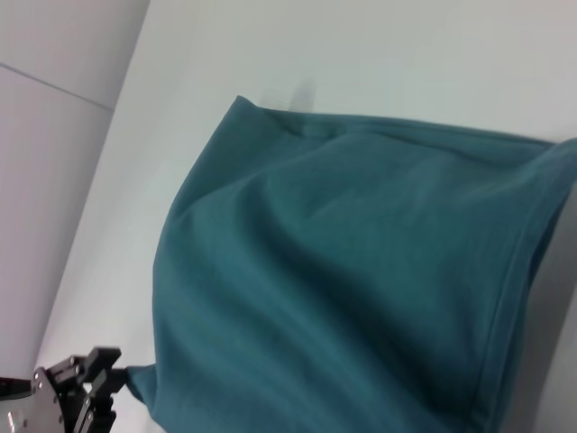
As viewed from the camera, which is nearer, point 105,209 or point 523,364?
point 523,364

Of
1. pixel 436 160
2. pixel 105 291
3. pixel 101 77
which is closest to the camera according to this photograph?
pixel 436 160

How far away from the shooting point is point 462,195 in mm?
256

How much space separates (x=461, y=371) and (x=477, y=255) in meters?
0.05

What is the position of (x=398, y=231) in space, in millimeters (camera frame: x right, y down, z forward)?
(52, 6, 272)

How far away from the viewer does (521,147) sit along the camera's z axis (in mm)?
251

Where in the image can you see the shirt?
[343, 271]

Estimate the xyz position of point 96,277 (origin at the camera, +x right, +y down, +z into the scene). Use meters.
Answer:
(-0.230, 0.069, 0.644)

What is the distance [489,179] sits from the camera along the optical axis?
0.833 feet

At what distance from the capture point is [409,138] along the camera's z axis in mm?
304

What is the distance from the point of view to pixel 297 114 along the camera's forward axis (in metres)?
0.38

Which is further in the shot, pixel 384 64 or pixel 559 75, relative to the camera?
pixel 384 64

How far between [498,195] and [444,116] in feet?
0.25

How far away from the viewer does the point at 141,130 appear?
2.172ft

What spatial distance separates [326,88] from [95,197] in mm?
448

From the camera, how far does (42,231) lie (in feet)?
2.52

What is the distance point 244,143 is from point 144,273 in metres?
0.21

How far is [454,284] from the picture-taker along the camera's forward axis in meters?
0.24
